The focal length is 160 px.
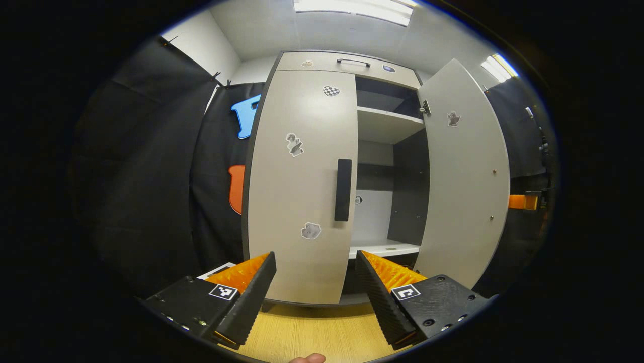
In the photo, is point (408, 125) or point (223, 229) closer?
point (408, 125)

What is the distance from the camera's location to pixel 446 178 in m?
0.316

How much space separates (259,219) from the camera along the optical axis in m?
0.341

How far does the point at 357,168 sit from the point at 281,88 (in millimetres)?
439

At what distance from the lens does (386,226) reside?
65.3 cm

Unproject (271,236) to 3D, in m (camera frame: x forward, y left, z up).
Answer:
(0.344, 0.115, -0.138)

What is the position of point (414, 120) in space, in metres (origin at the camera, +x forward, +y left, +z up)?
(0.385, -0.276, 0.212)

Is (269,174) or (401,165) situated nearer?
(269,174)

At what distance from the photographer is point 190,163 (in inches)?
24.75

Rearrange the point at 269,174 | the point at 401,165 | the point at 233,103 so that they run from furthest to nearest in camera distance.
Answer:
the point at 233,103 > the point at 401,165 > the point at 269,174

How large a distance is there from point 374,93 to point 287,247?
0.609 m

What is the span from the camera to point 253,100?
0.731m

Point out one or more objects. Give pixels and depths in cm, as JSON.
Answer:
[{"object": "sticker-marked shoe cabinet", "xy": [302, 176], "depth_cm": 34.7}]

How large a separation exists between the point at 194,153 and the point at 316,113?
29.22 inches

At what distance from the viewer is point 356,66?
0.372m

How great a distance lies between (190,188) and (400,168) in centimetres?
101.5

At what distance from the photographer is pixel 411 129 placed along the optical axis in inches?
17.44

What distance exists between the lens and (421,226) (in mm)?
414
